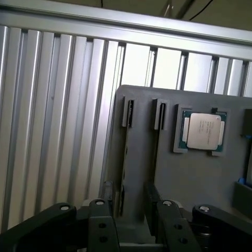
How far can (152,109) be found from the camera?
9.94 inches

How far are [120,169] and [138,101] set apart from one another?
0.286 ft

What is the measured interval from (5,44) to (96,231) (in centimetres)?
25.6

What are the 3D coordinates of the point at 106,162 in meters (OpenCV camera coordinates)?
(-0.025, 0.046, 0.261)

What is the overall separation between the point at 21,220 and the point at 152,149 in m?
0.188

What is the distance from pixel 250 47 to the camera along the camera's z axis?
27.2 centimetres

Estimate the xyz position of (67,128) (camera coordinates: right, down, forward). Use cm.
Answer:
(-7.3, 0.3, 25.4)

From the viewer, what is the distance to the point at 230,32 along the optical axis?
0.266 meters

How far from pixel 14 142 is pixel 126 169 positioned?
144 mm

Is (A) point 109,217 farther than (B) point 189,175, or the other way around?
(B) point 189,175

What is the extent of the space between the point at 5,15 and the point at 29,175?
7.79 inches

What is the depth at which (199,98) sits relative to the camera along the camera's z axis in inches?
10.23

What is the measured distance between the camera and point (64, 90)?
25.2cm

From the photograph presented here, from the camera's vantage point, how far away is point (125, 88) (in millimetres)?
252

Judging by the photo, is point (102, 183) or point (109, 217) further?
point (102, 183)

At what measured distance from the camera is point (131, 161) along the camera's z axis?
0.838 feet

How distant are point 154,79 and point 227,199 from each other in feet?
0.587

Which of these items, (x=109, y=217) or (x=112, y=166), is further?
(x=112, y=166)

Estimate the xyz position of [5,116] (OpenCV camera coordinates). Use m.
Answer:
(-0.150, -0.011, 0.246)

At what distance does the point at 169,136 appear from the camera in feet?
0.845

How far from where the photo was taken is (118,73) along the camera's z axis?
25.8 centimetres
